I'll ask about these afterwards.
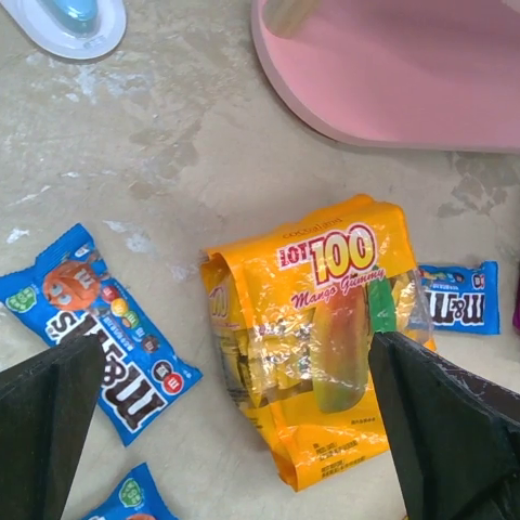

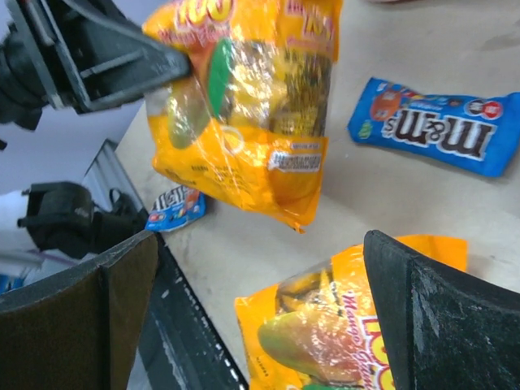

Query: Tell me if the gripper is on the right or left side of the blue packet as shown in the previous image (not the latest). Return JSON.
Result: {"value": "right"}
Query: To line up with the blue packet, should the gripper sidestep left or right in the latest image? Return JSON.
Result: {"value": "right"}
